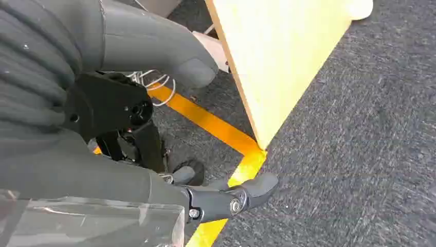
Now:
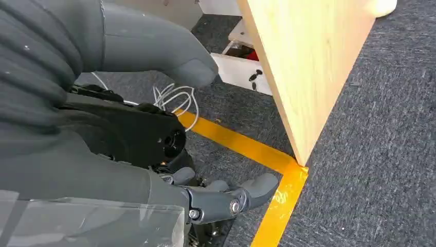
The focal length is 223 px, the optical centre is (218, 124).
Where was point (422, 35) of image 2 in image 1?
[386, 45]
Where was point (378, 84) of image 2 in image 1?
[341, 84]
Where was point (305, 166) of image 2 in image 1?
[265, 150]
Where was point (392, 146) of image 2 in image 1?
[341, 141]
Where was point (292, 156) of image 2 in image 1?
[254, 140]
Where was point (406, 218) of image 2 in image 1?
[338, 202]
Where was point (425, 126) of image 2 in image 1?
[370, 126]
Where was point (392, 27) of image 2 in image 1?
[363, 32]
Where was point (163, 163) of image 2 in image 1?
[129, 130]
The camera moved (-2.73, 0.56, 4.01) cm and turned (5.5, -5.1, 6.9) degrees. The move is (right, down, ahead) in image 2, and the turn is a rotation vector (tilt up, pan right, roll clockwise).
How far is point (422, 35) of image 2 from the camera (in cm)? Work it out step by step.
In image 1: (386, 45)
Lens distortion: small
Without the rotation = (386, 45) rotated by (-5.5, 5.1, -6.9) degrees = (403, 42)
Parallax in x = 403 − 422 = -19 px
Pixels from centre = 403 − 218 = 185 px
Depth = (focal length × move right − pixels from centre × move ahead) ÷ parallax = (223 × (-2.73) − 185 × 4.01) ÷ (-19) = (-608.79 − 741.85) ÷ (-19) = -1350.64 ÷ (-19) = 71.1 cm
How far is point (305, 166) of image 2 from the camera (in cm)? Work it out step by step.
In image 1: (265, 150)
Lens distortion: small
Without the rotation = (265, 150) rotated by (-5.5, 5.1, -6.9) degrees = (291, 166)
Parallax in x = 291 − 305 = -14 px
Pixels from centre = 291 − 218 = 73 px
Depth = (focal length × move right − pixels from centre × move ahead) ÷ parallax = (223 × (-2.73) − 73 × 4.01) ÷ (-14) = (-608.79 − 292.73) ÷ (-14) = -901.52 ÷ (-14) = 64.4 cm
